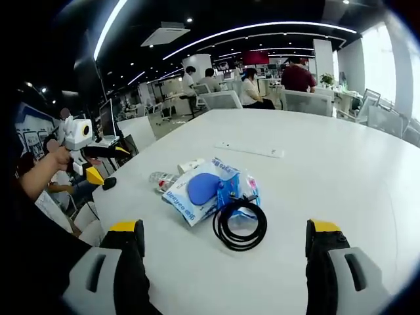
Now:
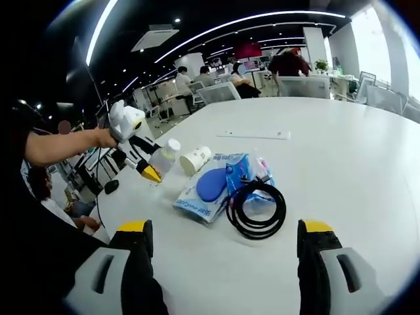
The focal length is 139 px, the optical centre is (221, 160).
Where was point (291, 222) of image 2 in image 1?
[269, 238]
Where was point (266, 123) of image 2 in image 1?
[262, 137]
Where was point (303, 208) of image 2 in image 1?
[283, 227]
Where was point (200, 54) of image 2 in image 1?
[209, 55]
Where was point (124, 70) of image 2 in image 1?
[131, 64]
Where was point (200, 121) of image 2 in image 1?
[200, 127]
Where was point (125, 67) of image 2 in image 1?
[132, 61]
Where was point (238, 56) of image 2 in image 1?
[245, 62]
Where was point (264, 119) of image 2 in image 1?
[261, 134]
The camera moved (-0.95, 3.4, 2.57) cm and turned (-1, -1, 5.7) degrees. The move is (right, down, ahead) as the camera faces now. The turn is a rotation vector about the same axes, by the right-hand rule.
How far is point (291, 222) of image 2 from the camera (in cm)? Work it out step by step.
Match in image 1: (269, 238)
Lens distortion: too large to triangulate
Estimated depth ~ 22.8 cm
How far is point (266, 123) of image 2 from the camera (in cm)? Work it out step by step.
Match in image 1: (262, 137)
Lens distortion: small
Corrected for the turn = (262, 137) rotated by (1, 1, -5.7) degrees = (262, 130)
Shift in y = 130 - 123 = 7 px, too small to triangulate
Estimated depth ~ 58.8 cm
